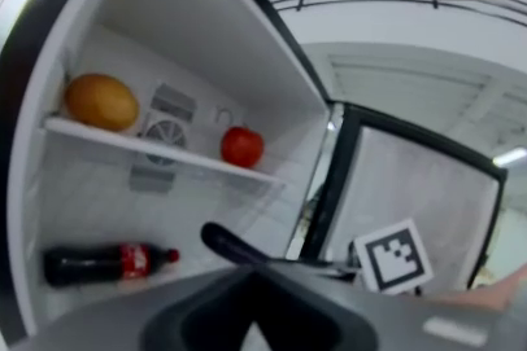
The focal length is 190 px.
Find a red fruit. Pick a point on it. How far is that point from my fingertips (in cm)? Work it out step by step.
Where the fingertips would meet: at (264, 259), depth ~ 11.0 cm
Red fruit: at (242, 148), depth ~ 32.7 cm
Forward = object depth - fingertip depth = 32.7 - 11.0 = 21.7 cm
Right of the fingertips ~ -2.3 cm
Down from the fingertips ~ -9.0 cm
Straight-line distance = sqrt(forward**2 + right**2 + down**2) = sqrt(21.7**2 + (-2.3)**2 + (-9.0)**2) = 23.6 cm
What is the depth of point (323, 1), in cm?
177.7
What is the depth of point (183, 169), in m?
0.383
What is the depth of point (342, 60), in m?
2.082
